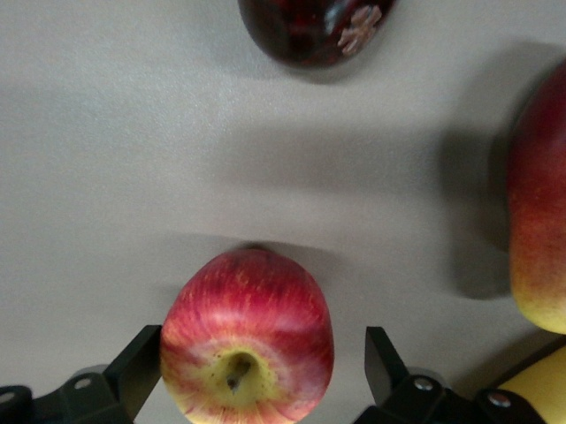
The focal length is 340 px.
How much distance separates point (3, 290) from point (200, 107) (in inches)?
6.06

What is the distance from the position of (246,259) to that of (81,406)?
0.239 feet

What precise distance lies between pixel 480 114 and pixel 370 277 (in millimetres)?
95

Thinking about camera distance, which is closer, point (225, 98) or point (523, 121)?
point (523, 121)

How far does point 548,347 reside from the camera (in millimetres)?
186

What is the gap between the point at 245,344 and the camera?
0.398ft

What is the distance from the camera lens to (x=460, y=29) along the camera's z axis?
0.15m

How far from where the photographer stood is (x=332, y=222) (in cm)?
17.5

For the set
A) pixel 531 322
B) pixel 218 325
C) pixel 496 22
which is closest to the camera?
pixel 218 325

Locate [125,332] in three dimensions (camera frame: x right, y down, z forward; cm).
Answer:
(-9.2, 6.7, 19.5)

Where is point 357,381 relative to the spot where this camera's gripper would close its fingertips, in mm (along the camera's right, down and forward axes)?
(52, 33, 32)

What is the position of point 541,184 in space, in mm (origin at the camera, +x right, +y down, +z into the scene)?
(97, -12, 128)

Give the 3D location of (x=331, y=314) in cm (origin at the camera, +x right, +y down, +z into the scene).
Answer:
(2.5, 5.4, 18.7)

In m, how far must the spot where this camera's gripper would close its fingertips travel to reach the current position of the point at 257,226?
0.06

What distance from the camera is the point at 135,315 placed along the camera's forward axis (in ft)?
0.63

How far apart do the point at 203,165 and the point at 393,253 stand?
0.11 m

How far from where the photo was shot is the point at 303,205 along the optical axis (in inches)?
6.85

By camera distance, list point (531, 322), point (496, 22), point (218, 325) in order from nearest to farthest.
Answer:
point (218, 325) → point (496, 22) → point (531, 322)

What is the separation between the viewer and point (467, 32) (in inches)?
5.99

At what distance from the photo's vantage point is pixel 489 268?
0.578 feet

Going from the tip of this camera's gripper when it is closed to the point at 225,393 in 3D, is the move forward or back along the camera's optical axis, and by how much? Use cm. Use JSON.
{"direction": "back", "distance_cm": 3.6}

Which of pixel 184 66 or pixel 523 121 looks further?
pixel 184 66

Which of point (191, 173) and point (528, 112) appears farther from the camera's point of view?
point (191, 173)

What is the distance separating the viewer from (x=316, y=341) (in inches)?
4.92

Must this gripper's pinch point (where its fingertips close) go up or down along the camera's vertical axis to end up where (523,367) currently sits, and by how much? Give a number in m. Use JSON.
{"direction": "down", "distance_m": 0.022}

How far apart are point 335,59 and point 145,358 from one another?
0.13 m

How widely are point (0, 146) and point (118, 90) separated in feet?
0.23
